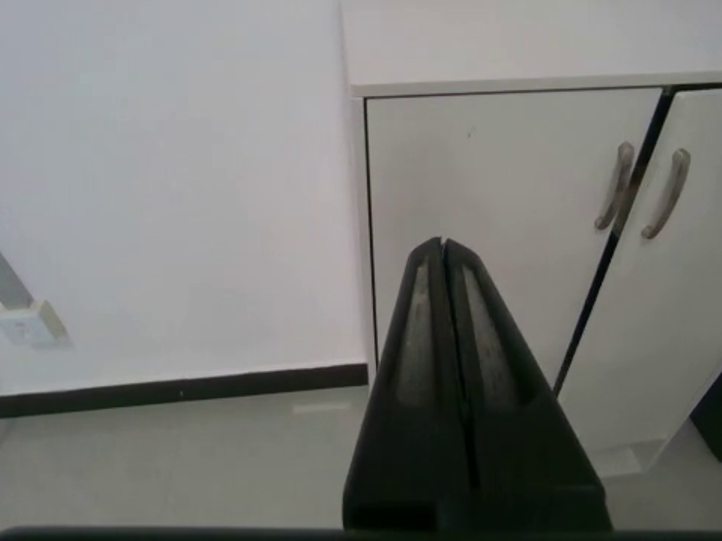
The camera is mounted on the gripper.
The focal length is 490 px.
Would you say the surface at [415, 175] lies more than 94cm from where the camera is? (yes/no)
No
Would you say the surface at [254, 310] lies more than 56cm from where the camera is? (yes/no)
Yes
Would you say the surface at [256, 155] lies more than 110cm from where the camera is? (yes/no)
No
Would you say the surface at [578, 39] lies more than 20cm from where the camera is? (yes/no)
Yes
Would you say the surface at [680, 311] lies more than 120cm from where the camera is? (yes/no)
No
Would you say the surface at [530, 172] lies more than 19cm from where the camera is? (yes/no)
Yes
